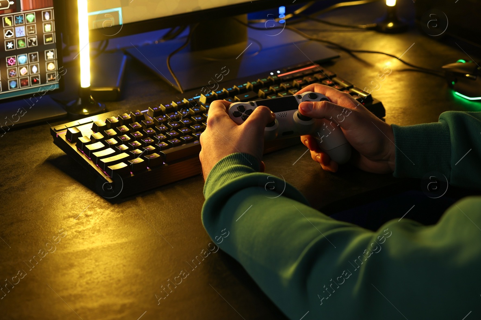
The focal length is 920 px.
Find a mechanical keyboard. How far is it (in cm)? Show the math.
Position in the image: (176, 133)
Endpoints: (74, 159), (352, 84)
Size in pixels = √((352 - 74)² + (159 - 84)²) = 288 px
Physical size ≈ 34.8 cm
Depth = focal length · physical size / size in pixels = 920 · 34.8 / 288 = 111.2 cm
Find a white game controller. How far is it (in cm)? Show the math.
Position in the image: (297, 123)
Endpoints: (235, 102), (350, 146)
Size in pixels = √((350 - 235)² + (146 - 102)²) = 123 px
Physical size ≈ 14.5 cm
Depth = focal length · physical size / size in pixels = 920 · 14.5 / 123 = 108.5 cm
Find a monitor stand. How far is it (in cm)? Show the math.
Position in the image: (229, 52)
Endpoints: (135, 58), (338, 54)
Size in pixels = √((338 - 135)² + (58 - 54)²) = 203 px
Physical size ≈ 30.8 cm
Depth = focal length · physical size / size in pixels = 920 · 30.8 / 203 = 139.6 cm
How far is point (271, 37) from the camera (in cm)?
146.3
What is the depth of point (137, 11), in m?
1.272
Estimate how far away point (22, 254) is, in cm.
96.7
